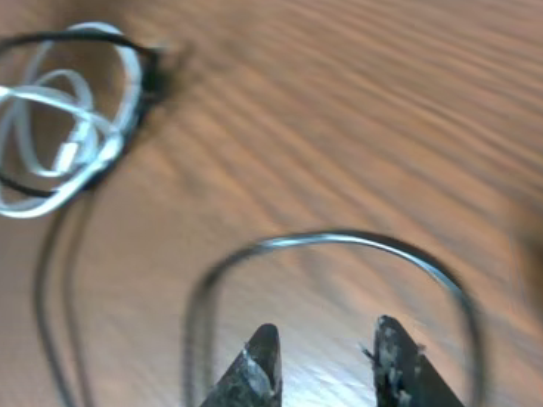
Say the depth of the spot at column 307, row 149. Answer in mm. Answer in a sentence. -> The camera is 218mm from the spot at column 307, row 149.
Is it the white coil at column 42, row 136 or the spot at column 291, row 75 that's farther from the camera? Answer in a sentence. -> I'd go with the white coil at column 42, row 136.
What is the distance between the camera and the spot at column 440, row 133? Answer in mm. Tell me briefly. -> Roughly 191mm.
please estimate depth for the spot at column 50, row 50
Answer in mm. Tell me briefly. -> Somewhere near 330mm.
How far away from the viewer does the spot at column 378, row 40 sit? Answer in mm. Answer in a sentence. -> I'd say 216mm.
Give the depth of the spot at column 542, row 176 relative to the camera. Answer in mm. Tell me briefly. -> Looks like 168mm.
